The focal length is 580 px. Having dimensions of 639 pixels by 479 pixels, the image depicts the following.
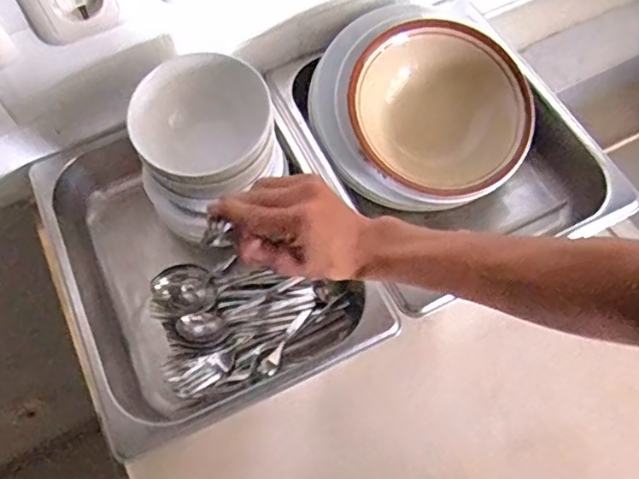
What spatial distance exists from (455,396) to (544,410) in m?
0.083

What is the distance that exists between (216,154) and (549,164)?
1.205ft

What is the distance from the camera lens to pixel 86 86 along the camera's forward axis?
56.4 cm

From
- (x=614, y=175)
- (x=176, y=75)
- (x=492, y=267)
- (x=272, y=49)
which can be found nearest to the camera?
(x=492, y=267)

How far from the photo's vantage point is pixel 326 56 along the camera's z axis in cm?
62.2

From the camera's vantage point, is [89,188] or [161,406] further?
[89,188]

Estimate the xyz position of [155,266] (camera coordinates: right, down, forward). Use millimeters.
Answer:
(-174, 29, 617)

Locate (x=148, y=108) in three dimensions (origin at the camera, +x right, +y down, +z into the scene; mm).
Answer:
(-150, -115, 509)

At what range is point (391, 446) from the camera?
1.769 feet

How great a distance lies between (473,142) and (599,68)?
0.311 meters

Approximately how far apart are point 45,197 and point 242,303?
0.729ft

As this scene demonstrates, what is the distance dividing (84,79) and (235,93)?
148 millimetres

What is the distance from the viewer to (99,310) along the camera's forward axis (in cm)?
55.8

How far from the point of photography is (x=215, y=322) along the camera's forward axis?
1.854ft

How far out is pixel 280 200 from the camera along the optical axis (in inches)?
16.28

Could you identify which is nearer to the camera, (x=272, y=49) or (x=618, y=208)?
(x=618, y=208)

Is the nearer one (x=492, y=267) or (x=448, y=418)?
(x=492, y=267)

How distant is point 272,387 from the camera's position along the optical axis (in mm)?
500

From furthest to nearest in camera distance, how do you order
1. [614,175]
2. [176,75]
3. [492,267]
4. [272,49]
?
[272,49], [614,175], [176,75], [492,267]

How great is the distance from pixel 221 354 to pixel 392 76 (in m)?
0.317

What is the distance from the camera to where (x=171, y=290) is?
0.565m

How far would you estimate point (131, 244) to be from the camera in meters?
0.620

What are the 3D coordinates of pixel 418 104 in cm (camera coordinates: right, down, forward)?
(9.9, -13.5, 58.2)
